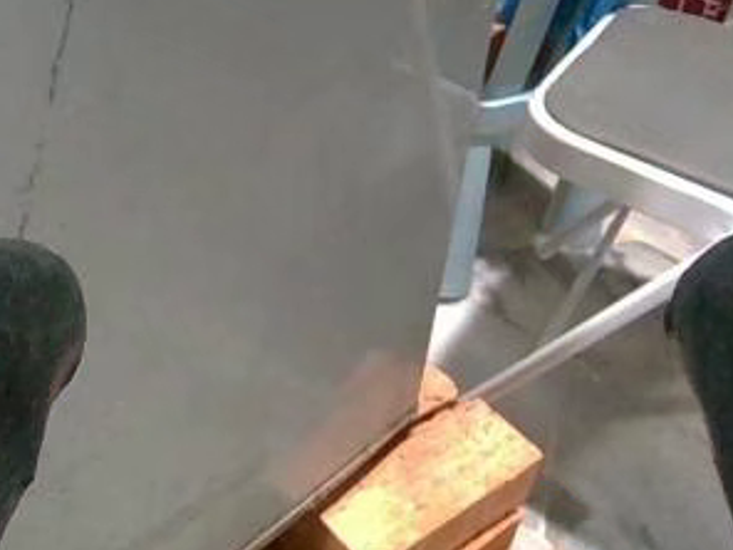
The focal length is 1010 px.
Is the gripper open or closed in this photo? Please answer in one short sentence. The gripper appears to be open, as its two dark fingers are far apart at opposite sides of the picture.
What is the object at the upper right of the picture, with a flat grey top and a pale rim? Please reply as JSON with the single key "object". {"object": "metal folding chair"}
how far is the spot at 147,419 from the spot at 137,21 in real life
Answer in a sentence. Measured in 3D, the distance from the spot at 137,21 to the spot at 147,419 is 23.9 cm.
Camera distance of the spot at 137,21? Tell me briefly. The depth at the spot at 137,21 is 39.6 cm.
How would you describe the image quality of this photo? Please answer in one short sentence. The image is somewhat blurry and low in detail, with bright highlights in places.
